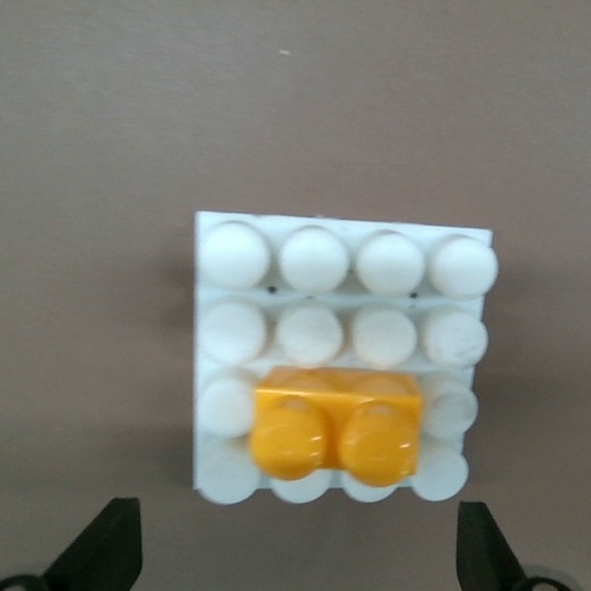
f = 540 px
> Give the depth of the yellow block relative to the camera. Tell me briefly.
Around 200 mm.
> How long is the yellow block in reality? Tell me briefly.
Probably 60 mm.
